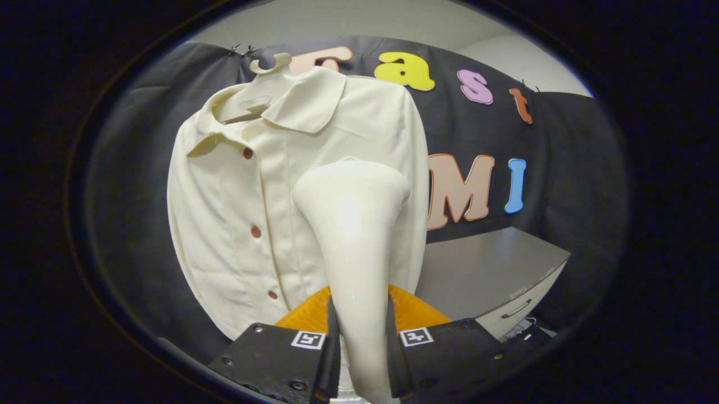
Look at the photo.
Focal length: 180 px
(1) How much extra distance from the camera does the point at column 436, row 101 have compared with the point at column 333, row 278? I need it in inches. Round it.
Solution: 17 in
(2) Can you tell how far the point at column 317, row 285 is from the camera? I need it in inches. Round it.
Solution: 7 in
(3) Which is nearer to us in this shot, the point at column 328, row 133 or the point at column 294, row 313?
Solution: the point at column 294, row 313
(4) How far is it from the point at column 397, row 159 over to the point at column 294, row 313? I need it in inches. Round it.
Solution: 7 in
